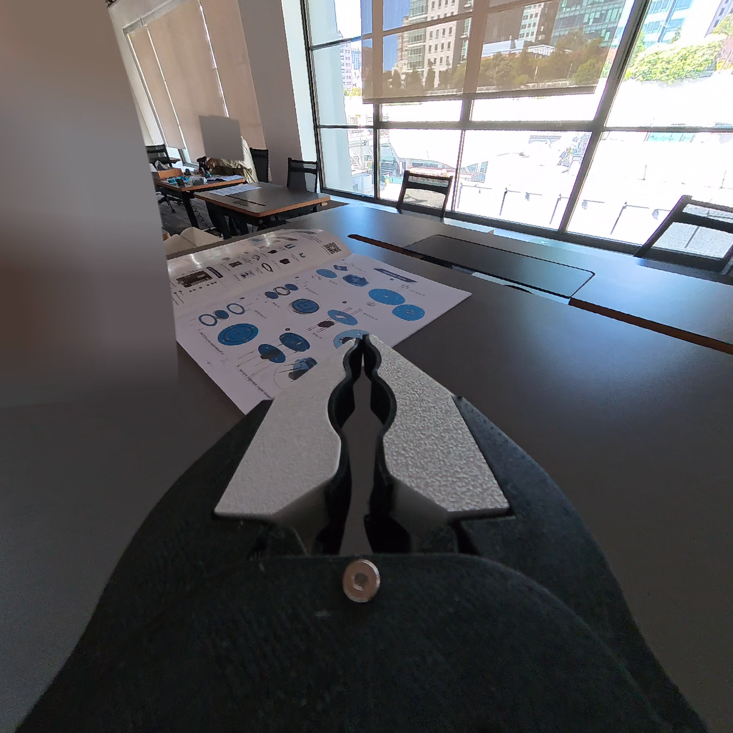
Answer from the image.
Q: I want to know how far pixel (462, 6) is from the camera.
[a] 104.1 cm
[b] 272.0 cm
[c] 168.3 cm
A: [b]
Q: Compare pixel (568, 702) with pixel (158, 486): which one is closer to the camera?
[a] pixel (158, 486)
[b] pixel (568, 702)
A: [b]
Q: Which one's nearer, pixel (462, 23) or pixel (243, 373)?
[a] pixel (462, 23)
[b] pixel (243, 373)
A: [b]
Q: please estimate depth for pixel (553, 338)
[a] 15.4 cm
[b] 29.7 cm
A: [b]
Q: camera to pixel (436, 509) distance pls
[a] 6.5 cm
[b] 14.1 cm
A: [a]
